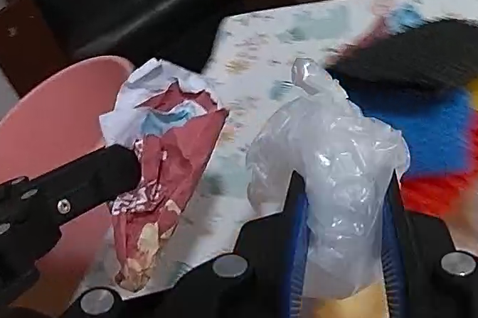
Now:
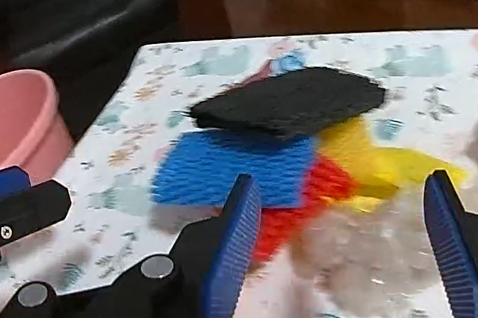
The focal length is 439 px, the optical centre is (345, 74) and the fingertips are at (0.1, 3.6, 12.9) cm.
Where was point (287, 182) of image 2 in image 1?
[446, 141]
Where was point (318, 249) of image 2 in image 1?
out of view
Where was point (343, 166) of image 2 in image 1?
out of view
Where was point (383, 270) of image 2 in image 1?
out of view
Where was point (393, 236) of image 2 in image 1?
out of view
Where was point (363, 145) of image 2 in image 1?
out of view
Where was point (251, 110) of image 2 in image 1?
[390, 68]
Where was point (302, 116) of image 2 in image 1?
[447, 71]
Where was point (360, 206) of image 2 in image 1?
out of view
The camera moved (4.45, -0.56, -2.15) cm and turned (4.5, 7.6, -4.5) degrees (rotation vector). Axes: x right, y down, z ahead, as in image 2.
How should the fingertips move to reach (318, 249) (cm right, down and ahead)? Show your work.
Same point in image 1: out of view, so can't triangulate
Estimated depth ≈ 20.0 cm
Right of the camera ≈ -1.3 cm
Down from the camera ≈ 8.5 cm
From the fingertips = (right, down, depth) - fingertips = (-1.3, 8.5, 20.0) - (0.1, 3.6, 12.9) = (-1.4, 4.9, 7.1) cm
Between the fingers? no
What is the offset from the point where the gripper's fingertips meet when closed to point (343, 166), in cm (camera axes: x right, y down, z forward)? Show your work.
Same point in image 1: out of view, so can't triangulate
Estimated depth ≈ 22.3 cm
Right of the camera = (x - centre x) * depth / focal length = (343 - 345) * 22.3 / 439 = -0.1 cm
Down from the camera = (y - centre y) * depth / focal length = (166 - 74) * 22.3 / 439 = 4.7 cm
From the fingertips = (right, down, depth) - fingertips = (-0.1, 4.7, 22.3) - (0.1, 3.6, 12.9) = (-0.2, 1.1, 9.4) cm
Between the fingers? no
